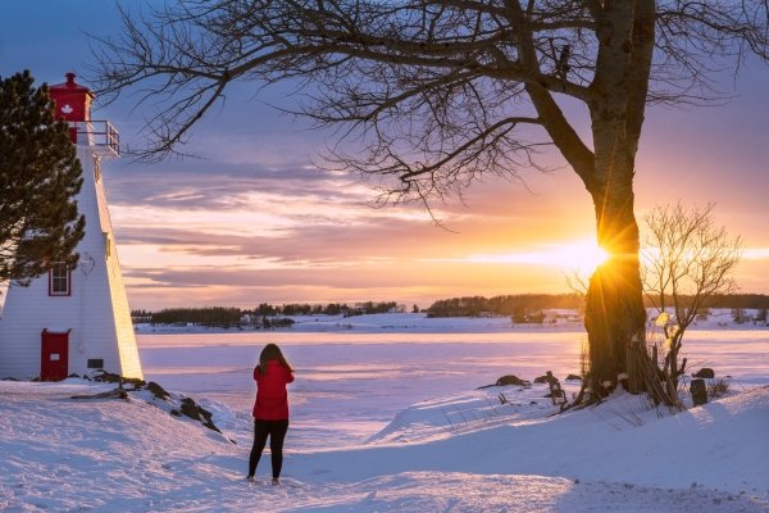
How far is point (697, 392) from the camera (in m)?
10.68
